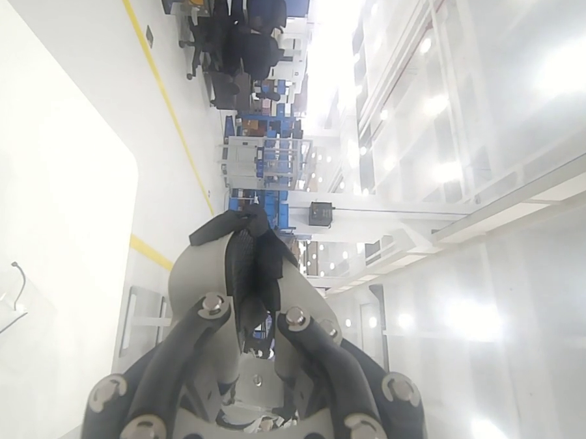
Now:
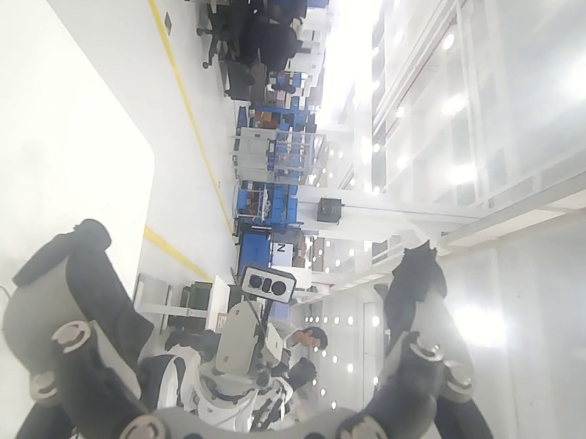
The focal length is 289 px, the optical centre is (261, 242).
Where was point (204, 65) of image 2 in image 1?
[188, 76]
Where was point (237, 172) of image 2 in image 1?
[227, 181]
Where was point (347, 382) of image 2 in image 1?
hidden
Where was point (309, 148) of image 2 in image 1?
[297, 154]
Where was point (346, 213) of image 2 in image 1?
[337, 216]
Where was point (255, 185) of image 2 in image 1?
[245, 192]
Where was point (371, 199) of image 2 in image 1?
[361, 201]
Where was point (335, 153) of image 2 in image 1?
[323, 157]
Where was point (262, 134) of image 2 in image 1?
[249, 142]
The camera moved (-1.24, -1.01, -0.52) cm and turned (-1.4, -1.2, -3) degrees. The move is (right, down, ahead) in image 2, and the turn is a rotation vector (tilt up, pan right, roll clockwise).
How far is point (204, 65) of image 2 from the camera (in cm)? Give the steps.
Same point in image 1: (188, 76)
Lens distortion: small
Without the rotation = (188, 76) rotated by (1.4, 1.2, 3) degrees = (202, 64)
Disparity in x = 202 − 204 = -2 px, too small to triangulate
Estimated depth ≈ 337.9 cm
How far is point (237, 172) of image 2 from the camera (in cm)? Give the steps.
Same point in image 1: (227, 181)
Lens distortion: small
Without the rotation = (227, 181) rotated by (1.4, 1.2, 3) degrees = (236, 172)
Disparity in x = 236 − 237 = -1 px, too small to triangulate
Estimated depth ≈ 597.0 cm
